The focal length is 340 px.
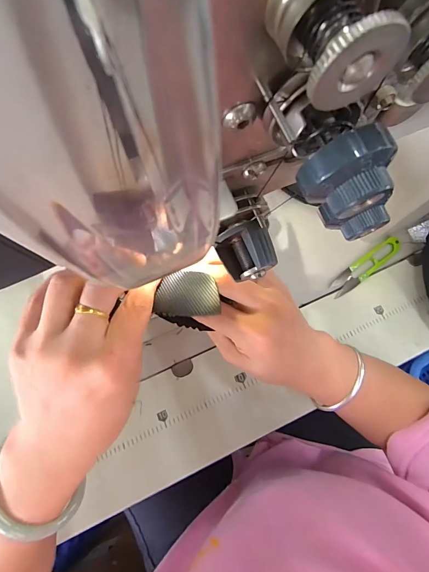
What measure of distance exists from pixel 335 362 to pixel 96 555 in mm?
672

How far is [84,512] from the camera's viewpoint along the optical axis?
1.197 feet

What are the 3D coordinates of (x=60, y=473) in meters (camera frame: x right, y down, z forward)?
(-0.089, 0.109, 0.211)

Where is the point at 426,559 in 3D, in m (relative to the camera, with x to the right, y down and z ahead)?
(0.133, 0.171, 0.215)

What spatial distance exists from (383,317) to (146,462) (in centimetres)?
33.2

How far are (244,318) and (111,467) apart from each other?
0.27m

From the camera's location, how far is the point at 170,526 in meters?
0.50

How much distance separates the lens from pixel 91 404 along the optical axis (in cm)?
19.6

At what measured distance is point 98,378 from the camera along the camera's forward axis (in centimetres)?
19.0

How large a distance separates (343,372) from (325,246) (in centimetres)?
21.7

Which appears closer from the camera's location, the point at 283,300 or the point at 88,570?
the point at 283,300

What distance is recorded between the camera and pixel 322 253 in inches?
17.68

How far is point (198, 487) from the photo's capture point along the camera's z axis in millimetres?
523

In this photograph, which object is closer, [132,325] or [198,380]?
[132,325]

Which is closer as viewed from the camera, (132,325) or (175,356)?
(132,325)

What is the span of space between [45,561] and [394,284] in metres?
0.46

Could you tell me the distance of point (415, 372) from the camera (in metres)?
0.56

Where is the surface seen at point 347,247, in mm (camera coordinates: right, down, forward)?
(182, -53, 449)

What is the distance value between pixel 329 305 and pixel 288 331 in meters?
0.23

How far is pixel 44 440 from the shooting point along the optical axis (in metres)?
0.21

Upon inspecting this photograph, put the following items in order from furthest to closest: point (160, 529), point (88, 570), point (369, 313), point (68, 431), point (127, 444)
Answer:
1. point (88, 570)
2. point (160, 529)
3. point (369, 313)
4. point (127, 444)
5. point (68, 431)

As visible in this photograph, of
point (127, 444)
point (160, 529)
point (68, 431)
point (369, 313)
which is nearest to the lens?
point (68, 431)

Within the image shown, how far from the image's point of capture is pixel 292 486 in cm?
34.1
